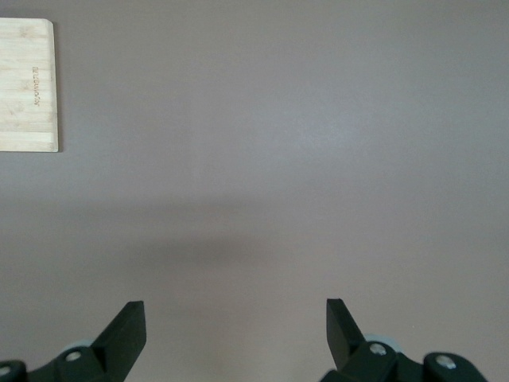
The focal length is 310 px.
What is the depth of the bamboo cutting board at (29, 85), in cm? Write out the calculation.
Real size ≈ 23.9 cm
Edge pixels: (29, 19), (29, 150)
Size in the image = 150 − 19 = 131 px
Distance from the camera = focal length × real size / size in the image = 310 × 23.9 / 131 = 56.6 cm
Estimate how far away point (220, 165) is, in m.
0.59
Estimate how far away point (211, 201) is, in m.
0.60
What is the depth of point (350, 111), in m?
0.57
